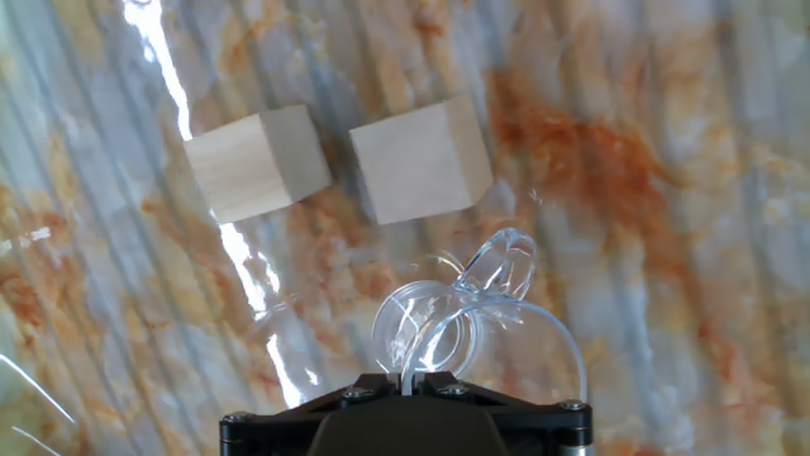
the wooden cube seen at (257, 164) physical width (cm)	5.8
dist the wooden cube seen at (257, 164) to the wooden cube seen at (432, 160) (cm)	11.4
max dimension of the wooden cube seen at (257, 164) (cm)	8.4
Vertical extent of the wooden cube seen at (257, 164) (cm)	6.2
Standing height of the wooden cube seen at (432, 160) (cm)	6.1
